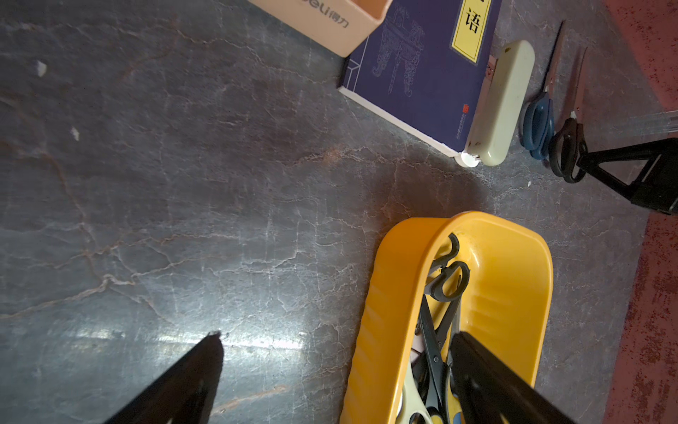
(1) I want to know how far the spot at [332, 35] is from the camera.
Solution: Looks like 0.155 m.
(2) Tell me how far into the scene the spot at [518, 381] sits, measured from the camera.
Solution: About 0.068 m.
(3) Depth reading at the spot at [267, 92]?
Solution: 0.159 m or so.
(4) Please compute the straight-line distance between the spot at [433, 113] and the spot at [89, 120].
Solution: Best guess: 0.232 m.
